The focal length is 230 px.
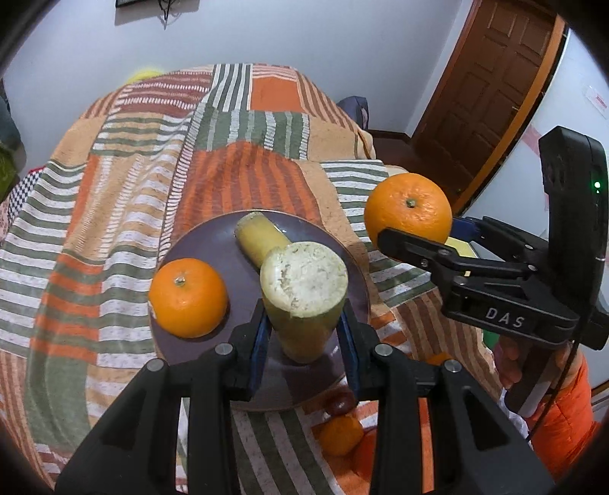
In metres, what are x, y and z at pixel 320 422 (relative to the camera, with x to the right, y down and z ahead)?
(0.012, 0.139, 0.145)

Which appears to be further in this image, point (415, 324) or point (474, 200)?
point (474, 200)

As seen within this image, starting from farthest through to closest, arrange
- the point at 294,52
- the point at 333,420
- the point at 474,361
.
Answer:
the point at 294,52 > the point at 474,361 > the point at 333,420

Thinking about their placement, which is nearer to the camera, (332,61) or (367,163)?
(367,163)

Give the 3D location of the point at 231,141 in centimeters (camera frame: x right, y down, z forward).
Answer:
(-11.4, -16.3, 32.5)

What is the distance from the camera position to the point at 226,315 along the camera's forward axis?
0.18m

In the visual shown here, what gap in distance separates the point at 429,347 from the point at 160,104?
556 millimetres

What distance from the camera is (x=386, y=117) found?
168.3cm

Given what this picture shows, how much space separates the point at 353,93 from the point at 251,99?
1316 mm

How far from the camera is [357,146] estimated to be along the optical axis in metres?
0.48

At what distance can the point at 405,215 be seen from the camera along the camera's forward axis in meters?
0.14

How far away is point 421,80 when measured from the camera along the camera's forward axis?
1425 mm

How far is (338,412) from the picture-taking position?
0.14 meters

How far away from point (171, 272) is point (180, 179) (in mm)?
165

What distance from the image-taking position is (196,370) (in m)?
0.06

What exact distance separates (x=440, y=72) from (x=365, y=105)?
97.9 cm

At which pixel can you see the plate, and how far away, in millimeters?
[198, 244], 210 millimeters

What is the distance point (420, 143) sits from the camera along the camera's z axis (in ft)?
5.99
